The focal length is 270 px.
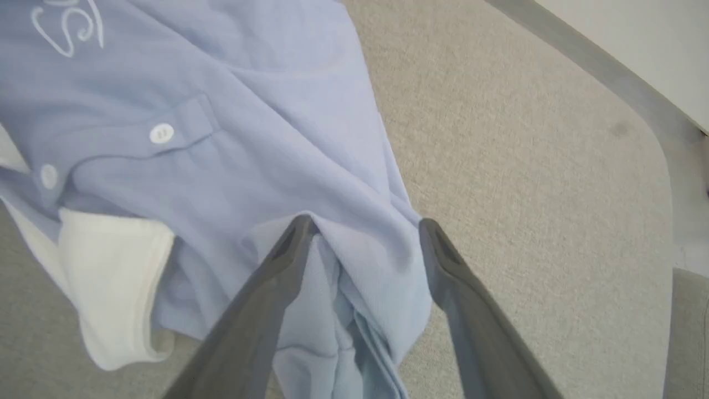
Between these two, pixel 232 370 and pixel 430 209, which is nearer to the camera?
pixel 232 370

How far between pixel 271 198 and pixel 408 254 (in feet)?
0.248

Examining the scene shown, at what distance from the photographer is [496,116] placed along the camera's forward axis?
0.776ft

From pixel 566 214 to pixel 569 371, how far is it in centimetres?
12.4

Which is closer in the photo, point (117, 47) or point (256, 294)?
point (256, 294)

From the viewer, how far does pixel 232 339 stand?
0.060 m

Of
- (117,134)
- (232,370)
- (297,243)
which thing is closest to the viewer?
(232,370)

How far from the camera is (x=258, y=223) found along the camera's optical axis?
5.43 inches

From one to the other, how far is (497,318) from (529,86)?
27.8 cm

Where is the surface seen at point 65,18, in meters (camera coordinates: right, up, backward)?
(-0.151, 0.094, -0.132)

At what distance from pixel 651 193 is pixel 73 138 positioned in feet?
1.604

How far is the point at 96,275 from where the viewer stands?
4.55 inches

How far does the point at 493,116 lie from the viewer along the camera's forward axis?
236 millimetres

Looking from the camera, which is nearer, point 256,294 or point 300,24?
point 256,294

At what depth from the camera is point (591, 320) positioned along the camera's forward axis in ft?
0.719

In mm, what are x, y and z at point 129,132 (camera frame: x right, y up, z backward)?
(-111, 33, -132)

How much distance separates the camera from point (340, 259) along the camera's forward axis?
12.8 centimetres

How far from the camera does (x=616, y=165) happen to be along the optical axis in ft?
0.907

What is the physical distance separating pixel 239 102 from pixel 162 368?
0.149 m

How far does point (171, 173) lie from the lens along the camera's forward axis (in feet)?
0.444

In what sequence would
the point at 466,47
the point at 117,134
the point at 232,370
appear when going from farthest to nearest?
1. the point at 466,47
2. the point at 117,134
3. the point at 232,370

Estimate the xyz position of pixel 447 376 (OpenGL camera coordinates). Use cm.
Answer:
(6.0, -11.6, -17.6)

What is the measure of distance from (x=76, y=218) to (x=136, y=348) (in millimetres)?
65
